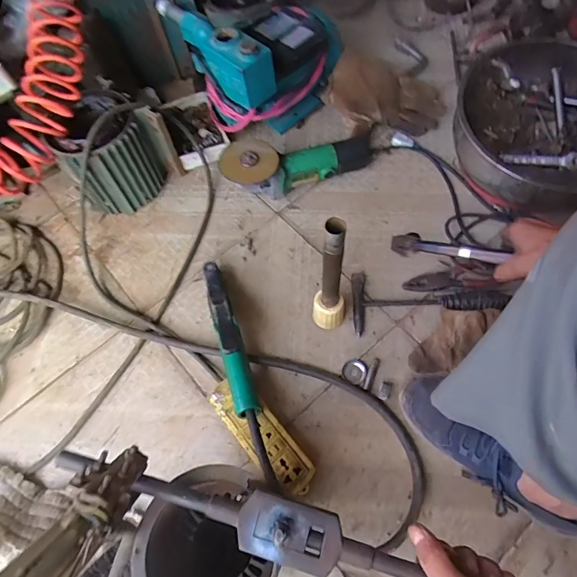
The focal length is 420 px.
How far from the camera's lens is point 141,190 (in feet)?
2.52

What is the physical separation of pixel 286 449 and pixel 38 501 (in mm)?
343

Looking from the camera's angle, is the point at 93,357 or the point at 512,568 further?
the point at 93,357

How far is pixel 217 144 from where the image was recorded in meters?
0.81

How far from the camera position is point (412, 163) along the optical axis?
31.59 inches

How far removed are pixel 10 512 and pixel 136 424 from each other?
0.600ft

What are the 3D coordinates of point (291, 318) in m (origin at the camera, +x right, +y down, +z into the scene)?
(0.004, 0.049, 0.685)

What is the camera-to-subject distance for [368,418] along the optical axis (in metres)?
0.60

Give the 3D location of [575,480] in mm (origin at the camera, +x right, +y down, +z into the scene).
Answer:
(260, 175, 380)

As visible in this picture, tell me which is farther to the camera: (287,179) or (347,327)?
(287,179)

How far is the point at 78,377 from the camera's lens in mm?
662

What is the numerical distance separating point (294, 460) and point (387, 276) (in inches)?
13.01

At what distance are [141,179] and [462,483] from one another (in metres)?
0.71

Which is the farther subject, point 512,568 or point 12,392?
point 12,392

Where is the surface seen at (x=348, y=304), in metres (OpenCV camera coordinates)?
(0.098, 0.026, 0.684)

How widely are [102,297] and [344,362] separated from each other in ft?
1.39

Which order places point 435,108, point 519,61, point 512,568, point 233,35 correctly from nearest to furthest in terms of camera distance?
point 512,568 → point 233,35 → point 519,61 → point 435,108

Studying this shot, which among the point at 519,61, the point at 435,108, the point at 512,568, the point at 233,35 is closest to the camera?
the point at 512,568

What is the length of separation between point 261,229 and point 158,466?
41.5 cm

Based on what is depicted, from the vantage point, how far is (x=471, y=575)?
35.6cm

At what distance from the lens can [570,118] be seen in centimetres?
71.4

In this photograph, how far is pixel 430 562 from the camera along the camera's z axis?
0.36 metres

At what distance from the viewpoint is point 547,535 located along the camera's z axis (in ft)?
1.75
